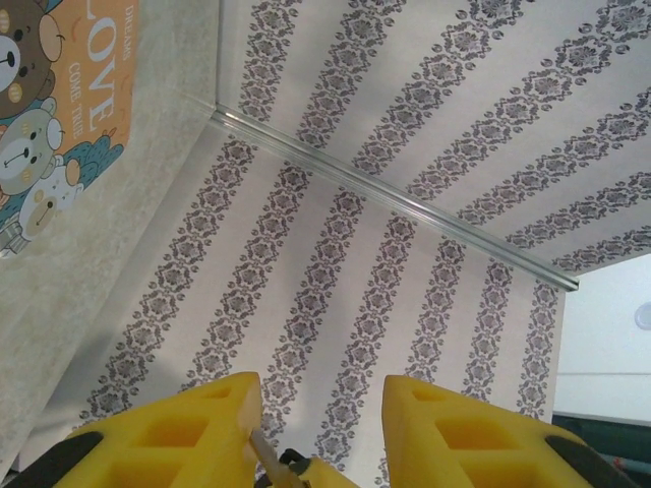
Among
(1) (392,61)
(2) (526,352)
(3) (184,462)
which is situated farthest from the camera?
(2) (526,352)

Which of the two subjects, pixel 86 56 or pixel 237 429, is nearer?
pixel 237 429

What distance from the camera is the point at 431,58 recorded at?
1.935ft

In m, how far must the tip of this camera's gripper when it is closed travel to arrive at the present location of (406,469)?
0.028

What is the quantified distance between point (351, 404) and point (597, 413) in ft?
5.747

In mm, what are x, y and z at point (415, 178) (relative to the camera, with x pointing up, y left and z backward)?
(148, -207, -856)

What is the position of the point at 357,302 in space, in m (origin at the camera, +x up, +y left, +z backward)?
(-0.116, -0.082, -0.847)

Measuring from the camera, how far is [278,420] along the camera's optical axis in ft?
2.435

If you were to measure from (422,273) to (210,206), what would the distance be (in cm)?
48.6

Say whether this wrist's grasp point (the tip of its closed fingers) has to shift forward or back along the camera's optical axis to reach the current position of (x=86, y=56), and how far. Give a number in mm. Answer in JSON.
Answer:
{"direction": "forward", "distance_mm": 110}

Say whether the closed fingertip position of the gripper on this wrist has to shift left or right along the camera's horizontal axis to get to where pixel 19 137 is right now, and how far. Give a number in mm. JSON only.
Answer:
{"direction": "left", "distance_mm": 138}

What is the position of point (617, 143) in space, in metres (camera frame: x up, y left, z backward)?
(0.159, -0.458, -0.606)

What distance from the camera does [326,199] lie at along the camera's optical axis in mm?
892

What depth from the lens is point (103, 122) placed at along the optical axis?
24.9cm

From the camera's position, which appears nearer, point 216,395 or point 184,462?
point 184,462

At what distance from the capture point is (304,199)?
87.8 cm

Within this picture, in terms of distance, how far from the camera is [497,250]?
95.1cm

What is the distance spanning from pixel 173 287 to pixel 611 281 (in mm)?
1561

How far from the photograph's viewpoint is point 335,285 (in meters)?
0.844

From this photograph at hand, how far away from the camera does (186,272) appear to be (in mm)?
770

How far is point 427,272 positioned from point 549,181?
12.17 inches

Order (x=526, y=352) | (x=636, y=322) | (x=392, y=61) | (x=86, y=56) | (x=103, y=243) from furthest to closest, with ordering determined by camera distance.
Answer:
(x=636, y=322), (x=526, y=352), (x=392, y=61), (x=103, y=243), (x=86, y=56)

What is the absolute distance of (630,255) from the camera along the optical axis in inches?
32.83

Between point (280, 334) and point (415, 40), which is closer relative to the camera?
point (415, 40)

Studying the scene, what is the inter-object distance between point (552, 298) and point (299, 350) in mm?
643

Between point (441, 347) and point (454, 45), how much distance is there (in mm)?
595

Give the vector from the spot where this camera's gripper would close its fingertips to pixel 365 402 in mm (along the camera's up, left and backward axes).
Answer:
(-274, -93, -700)
